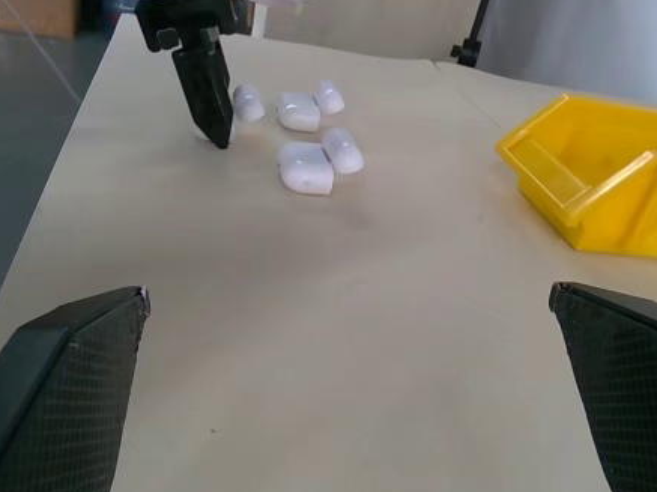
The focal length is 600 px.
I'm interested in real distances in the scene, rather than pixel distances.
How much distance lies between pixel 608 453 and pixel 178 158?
366mm

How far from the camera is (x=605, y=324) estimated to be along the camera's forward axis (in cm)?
8.5

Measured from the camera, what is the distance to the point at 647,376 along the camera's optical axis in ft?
0.245

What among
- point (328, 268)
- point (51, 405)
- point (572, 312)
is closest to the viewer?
point (51, 405)

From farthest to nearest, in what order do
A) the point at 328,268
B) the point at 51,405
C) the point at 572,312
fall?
the point at 328,268, the point at 572,312, the point at 51,405

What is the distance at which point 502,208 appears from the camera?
0.448 meters

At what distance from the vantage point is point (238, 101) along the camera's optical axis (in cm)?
45.0

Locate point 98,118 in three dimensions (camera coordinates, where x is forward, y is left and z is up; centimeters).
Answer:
(43.6, 17.0, 9.4)

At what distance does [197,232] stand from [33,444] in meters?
0.278

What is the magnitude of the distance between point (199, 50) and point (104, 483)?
341mm

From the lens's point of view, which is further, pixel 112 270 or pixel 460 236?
pixel 460 236

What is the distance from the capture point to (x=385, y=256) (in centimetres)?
35.4

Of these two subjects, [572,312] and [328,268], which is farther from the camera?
[328,268]

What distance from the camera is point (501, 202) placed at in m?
0.458

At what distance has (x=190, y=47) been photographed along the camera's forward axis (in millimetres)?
379

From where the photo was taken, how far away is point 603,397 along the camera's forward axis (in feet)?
0.280

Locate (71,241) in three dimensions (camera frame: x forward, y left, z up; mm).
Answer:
(301, 131, 2)

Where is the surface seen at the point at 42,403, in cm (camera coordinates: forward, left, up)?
(6.3, 3.1, -1.7)

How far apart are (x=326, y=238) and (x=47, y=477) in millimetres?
296

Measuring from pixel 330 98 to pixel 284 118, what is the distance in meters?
0.040

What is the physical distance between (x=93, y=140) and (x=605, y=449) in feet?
1.274

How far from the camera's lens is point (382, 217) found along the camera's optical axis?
1.307 ft

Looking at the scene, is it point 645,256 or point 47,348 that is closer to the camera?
point 47,348
